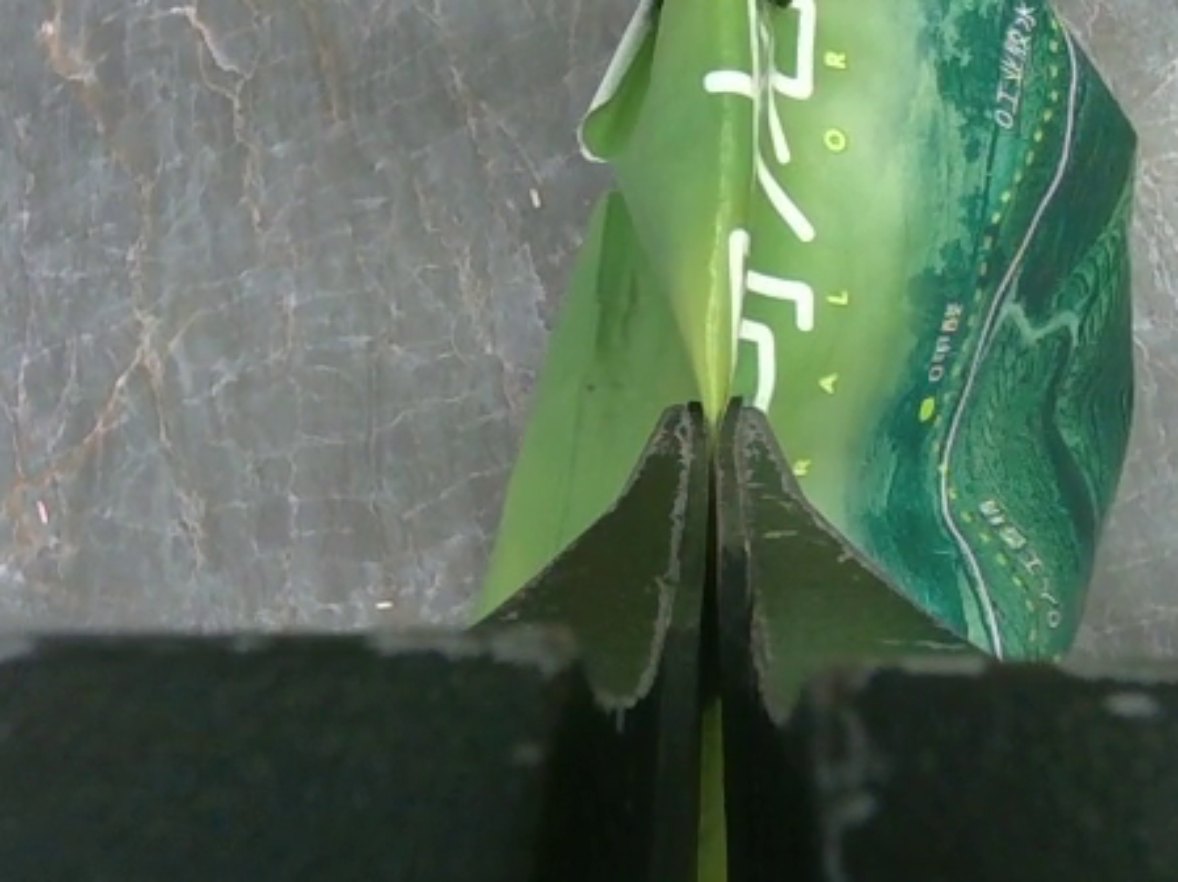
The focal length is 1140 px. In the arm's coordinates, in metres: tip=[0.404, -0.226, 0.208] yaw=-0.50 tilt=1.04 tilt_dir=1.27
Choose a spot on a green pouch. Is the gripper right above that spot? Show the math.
Green pouch: at (856, 263)
Spot straight below the gripper: (930, 432)
Gap right in the picture ≈ 0.011 m (as if seen from straight overhead; perspective puts the point's pixel left of the landing spot)
Gap up in the picture ≈ 0.028 m
Picture right, in the arm's axes = (cos(yaw), sin(yaw)) = (cos(-0.50), sin(-0.50)) = (0.878, -0.479)
Picture up, in the arm's axes = (-sin(yaw), cos(yaw)) = (0.479, 0.878)
Move = gap right · picture right + gap up · picture up = 0.011 · (0.878, -0.479) + 0.028 · (0.479, 0.878) = (0.023, 0.019) m
Goal = tip + move = (0.404, -0.226) + (0.023, 0.019) = (0.427, -0.207) m
Distance to move = √(0.023² + 0.019²) = 0.030 m
Lined up (within 0.02 m)? 0.030 ≥ 0.02, so no
